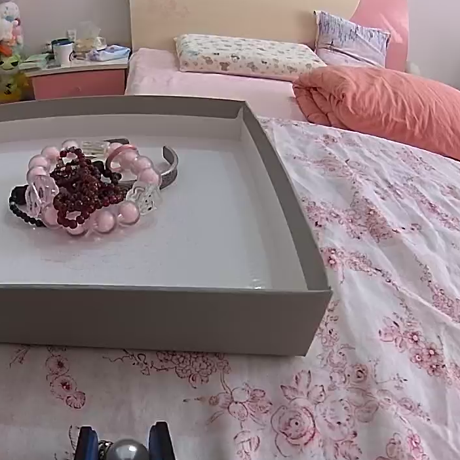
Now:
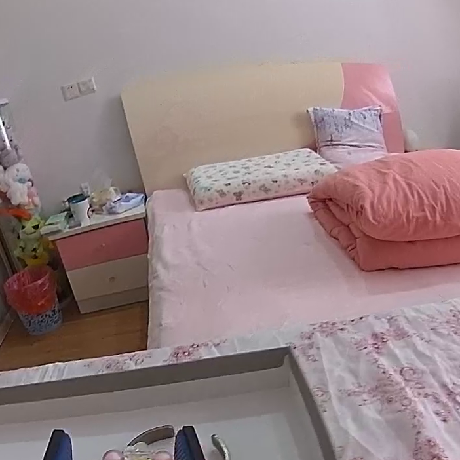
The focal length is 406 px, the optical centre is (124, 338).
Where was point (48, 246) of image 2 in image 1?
[23, 83]
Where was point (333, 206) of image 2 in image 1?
[316, 95]
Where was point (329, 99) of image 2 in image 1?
[339, 9]
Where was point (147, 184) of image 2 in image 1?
[135, 41]
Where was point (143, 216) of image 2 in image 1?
[124, 67]
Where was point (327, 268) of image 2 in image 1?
hidden
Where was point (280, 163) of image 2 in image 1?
[273, 49]
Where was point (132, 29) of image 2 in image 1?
out of view
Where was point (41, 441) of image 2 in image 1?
[2, 153]
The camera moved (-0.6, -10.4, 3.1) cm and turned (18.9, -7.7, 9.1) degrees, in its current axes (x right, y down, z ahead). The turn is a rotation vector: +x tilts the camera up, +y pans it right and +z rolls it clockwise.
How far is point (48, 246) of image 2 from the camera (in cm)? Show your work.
In image 1: (23, 83)
Lens distortion: too large to triangulate
Estimated depth ≈ 201.8 cm
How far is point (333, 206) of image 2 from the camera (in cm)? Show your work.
In image 1: (316, 95)
Lens distortion: too large to triangulate
Estimated depth ≈ 115.2 cm
